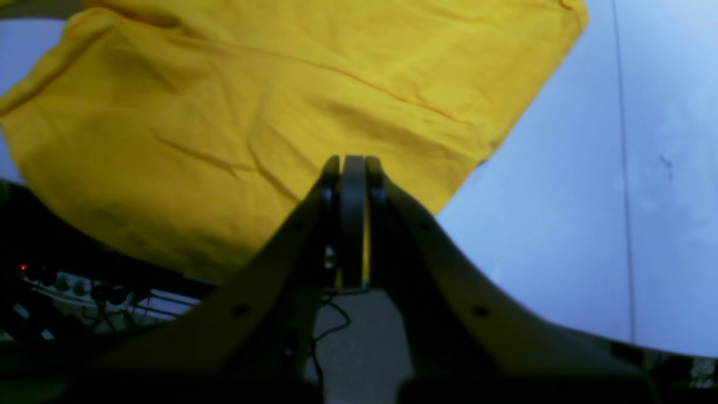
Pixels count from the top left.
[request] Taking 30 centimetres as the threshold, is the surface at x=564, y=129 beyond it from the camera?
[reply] No
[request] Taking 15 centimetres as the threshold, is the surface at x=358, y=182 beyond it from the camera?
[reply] No
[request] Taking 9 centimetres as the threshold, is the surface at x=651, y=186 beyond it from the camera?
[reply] Yes
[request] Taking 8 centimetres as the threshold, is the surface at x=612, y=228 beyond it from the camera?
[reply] Yes
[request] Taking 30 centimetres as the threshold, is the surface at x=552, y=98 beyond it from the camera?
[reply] No
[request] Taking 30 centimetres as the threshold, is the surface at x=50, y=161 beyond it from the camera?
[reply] No
